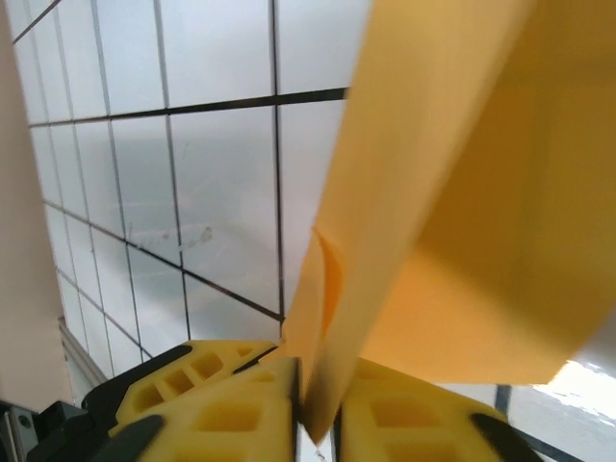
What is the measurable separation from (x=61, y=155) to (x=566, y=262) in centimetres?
48.0

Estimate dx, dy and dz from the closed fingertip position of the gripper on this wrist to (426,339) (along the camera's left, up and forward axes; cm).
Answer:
(-3.7, 0.1, 3.0)

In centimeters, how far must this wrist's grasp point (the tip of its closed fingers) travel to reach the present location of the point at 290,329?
7.8

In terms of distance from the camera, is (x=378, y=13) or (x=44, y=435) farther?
(x=44, y=435)

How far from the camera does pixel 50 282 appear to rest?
1.929 feet

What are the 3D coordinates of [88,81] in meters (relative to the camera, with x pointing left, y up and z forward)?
(0.183, 0.128, 0.313)

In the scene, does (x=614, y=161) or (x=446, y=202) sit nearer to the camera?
(x=614, y=161)

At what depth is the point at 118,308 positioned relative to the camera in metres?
0.37

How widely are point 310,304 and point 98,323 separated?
0.39 m

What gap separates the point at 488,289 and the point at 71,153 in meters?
0.42

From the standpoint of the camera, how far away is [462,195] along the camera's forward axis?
105mm

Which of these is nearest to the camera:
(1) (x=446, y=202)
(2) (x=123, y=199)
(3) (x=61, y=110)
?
(1) (x=446, y=202)

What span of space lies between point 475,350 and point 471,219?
0.04 meters

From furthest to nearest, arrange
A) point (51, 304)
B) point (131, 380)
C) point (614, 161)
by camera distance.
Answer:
1. point (51, 304)
2. point (131, 380)
3. point (614, 161)

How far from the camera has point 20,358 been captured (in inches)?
23.20

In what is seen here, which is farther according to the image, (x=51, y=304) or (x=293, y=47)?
(x=51, y=304)

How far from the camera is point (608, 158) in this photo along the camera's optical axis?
84mm

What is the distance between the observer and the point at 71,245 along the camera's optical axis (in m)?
0.46

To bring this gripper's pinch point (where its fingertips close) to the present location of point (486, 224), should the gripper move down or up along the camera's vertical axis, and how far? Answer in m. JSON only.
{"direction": "up", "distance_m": 0.037}

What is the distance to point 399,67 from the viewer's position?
111 mm

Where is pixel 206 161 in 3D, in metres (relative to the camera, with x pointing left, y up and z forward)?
(0.055, 0.040, 0.205)

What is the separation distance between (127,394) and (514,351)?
0.13 meters

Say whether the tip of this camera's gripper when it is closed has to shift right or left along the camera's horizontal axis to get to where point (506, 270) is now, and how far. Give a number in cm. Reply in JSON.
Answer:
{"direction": "right", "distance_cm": 5.2}

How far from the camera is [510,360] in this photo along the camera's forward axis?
0.11 metres

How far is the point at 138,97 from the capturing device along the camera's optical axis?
0.25 meters

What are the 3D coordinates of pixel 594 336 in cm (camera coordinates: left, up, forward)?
(-7.1, -2.5, 9.3)

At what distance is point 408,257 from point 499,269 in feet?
0.09
